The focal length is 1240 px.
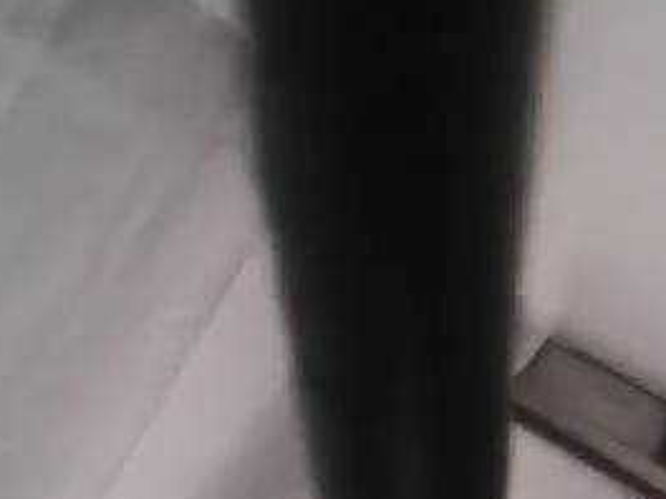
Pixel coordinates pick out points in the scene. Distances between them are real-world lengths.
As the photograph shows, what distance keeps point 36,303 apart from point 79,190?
0.060 metres

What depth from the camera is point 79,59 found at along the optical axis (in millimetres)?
567

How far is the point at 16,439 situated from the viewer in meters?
0.642

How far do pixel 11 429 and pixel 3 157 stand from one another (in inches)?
6.06

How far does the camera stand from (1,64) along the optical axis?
1.753 ft

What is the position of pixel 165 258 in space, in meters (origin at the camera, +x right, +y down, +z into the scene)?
(-0.090, 0.005, 0.674)

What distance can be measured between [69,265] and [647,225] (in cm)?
32.6

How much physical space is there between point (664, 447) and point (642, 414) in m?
0.026

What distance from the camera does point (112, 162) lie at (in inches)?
24.05

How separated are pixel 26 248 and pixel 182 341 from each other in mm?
150

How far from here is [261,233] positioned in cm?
73.2

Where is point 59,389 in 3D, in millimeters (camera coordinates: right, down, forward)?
(-141, 73, 650)

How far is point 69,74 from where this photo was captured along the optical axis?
566 mm

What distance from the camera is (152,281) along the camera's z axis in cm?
67.5

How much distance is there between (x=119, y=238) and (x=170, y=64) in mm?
92

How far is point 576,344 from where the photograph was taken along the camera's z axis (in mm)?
785

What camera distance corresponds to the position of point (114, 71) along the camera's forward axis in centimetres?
58.7

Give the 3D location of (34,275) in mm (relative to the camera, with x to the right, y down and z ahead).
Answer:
(-142, 13, 602)
